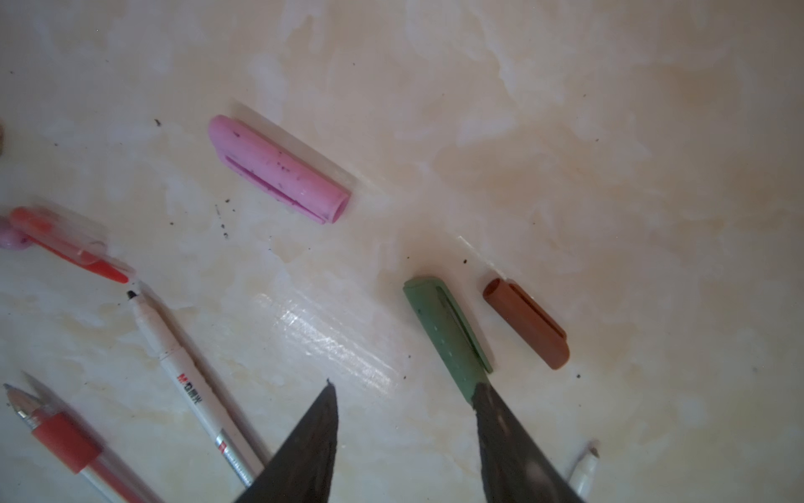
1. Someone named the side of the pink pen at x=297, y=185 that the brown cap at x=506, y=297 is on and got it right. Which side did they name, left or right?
right
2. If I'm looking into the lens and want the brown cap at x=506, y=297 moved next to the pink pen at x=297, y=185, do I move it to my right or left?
right
